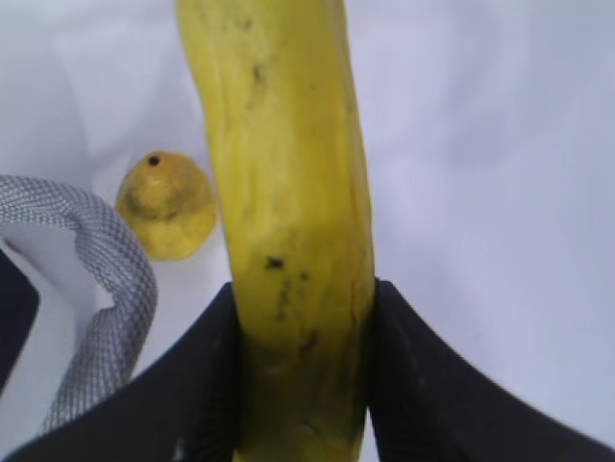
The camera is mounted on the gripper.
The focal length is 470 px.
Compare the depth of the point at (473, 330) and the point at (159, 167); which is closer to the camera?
point at (159, 167)
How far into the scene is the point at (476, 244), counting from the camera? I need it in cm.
35.0
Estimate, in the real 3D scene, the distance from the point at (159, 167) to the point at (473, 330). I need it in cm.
24.4
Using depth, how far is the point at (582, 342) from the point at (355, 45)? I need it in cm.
27.5
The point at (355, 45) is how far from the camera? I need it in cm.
36.6
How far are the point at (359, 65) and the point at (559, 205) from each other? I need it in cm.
18.2
